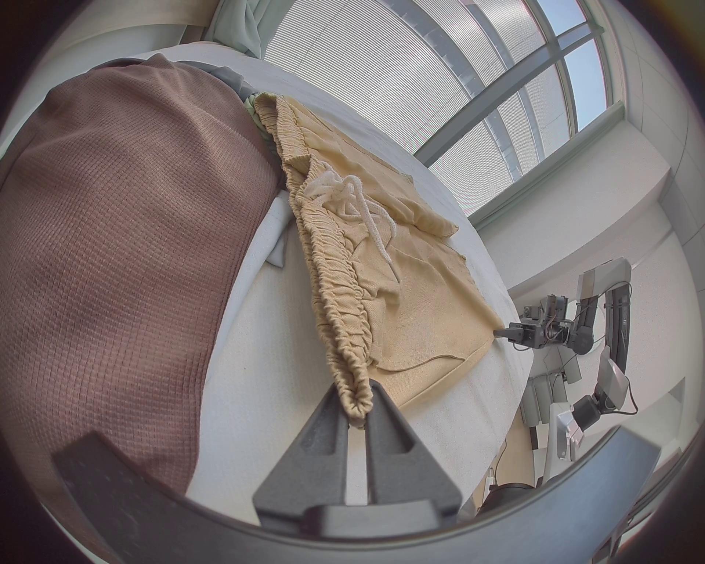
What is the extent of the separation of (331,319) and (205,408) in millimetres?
79

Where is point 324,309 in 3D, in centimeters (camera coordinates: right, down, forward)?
(-1.3, 1.2, 8.6)

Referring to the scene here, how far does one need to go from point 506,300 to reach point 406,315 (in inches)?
32.69

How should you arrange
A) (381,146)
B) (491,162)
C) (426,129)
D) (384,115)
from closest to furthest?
(381,146) → (384,115) → (426,129) → (491,162)

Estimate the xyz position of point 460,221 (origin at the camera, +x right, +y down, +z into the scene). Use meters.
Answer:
(0.530, -0.301, 0.834)

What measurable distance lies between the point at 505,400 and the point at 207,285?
0.504 m

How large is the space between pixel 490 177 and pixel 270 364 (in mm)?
2127

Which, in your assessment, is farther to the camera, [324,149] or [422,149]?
[422,149]

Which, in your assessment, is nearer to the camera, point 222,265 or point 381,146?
point 222,265

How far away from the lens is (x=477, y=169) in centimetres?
132.8

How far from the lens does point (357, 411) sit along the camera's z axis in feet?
0.201

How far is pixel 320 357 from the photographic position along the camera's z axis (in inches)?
4.80

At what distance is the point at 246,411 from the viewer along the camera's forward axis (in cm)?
7.9

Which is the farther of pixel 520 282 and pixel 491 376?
pixel 520 282

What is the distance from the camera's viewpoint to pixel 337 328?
3.15 inches

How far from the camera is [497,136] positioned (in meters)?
1.041

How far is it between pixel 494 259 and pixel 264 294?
2233 millimetres

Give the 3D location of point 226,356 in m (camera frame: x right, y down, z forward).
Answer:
(-0.067, 0.040, 0.086)

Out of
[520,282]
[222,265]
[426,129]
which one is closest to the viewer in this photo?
[222,265]

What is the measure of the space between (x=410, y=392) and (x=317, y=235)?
0.141m

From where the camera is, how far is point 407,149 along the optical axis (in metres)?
1.241

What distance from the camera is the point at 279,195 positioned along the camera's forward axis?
15.4 centimetres

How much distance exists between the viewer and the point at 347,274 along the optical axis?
0.106 meters
